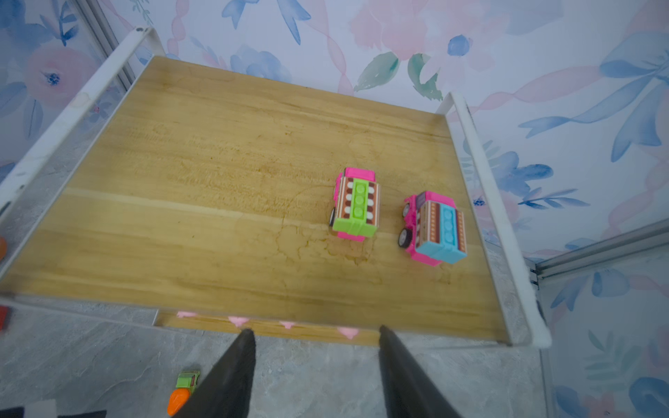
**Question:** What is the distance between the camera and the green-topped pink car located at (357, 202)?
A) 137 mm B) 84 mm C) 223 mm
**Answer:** A

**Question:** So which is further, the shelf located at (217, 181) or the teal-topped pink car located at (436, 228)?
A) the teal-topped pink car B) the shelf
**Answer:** B

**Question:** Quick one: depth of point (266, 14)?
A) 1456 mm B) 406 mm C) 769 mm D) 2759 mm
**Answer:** B

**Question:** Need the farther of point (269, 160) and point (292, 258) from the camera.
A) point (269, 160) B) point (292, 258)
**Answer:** A

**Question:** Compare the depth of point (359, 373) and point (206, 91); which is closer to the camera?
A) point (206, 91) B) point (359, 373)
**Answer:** A

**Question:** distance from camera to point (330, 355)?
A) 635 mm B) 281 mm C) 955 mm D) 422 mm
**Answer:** D

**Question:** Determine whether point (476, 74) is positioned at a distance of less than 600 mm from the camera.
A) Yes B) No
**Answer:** A

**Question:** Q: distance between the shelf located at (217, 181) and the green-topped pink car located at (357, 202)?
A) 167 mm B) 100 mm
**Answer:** B

